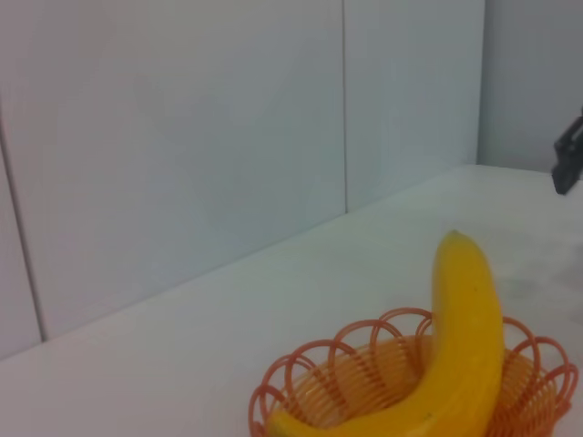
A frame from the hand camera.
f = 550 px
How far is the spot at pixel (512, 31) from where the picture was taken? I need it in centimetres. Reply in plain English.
Close to 83.2 cm.
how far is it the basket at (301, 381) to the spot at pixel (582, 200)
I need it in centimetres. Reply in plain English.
I get 53.7 cm.
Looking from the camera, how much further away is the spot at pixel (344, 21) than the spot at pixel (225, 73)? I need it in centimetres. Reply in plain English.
About 10.7 cm further away.
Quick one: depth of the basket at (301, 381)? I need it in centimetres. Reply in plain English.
About 29.7 cm.
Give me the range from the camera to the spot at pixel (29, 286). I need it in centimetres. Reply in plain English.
The camera is 41.1 cm from the spot at pixel (29, 286).
